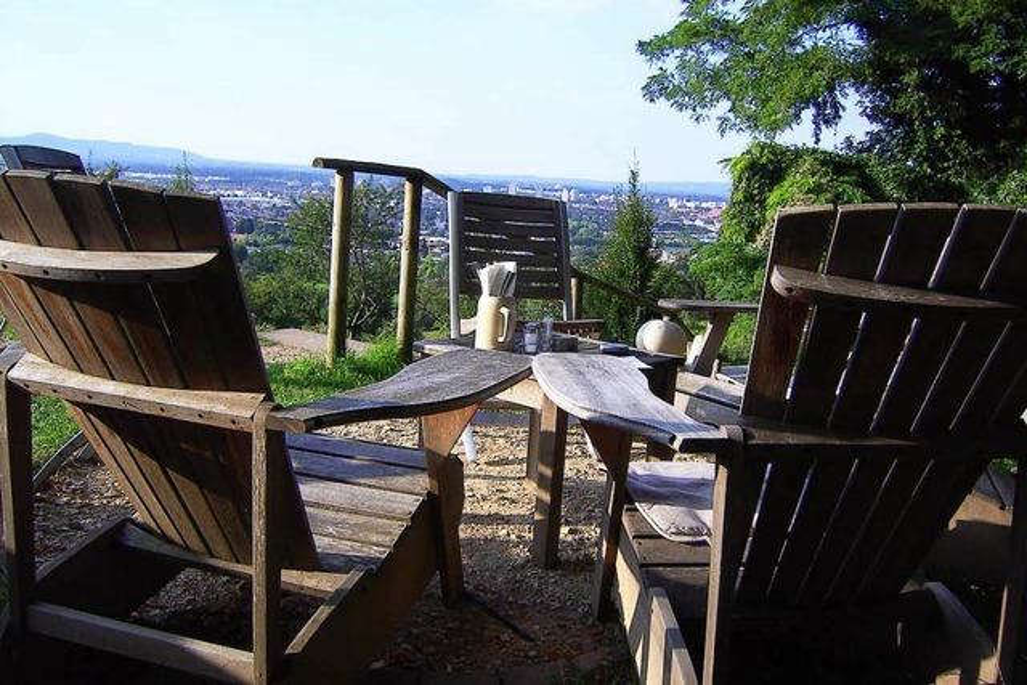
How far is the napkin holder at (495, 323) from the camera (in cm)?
254.7
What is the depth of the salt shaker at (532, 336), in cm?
268.0
